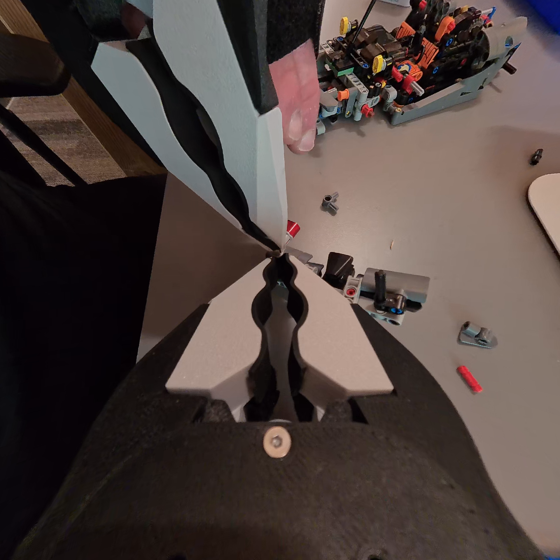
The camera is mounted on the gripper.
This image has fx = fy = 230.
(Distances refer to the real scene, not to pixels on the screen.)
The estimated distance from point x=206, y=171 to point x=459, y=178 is twenty-two centimetres.
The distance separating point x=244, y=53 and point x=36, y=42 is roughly thirty-nine centimetres.
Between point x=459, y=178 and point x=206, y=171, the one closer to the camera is point x=206, y=171.
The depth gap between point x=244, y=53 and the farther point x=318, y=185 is fourteen centimetres.
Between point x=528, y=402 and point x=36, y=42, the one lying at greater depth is point x=36, y=42.
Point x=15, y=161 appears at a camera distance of thirty-six centimetres.
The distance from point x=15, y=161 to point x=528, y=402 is sixty-five centimetres.
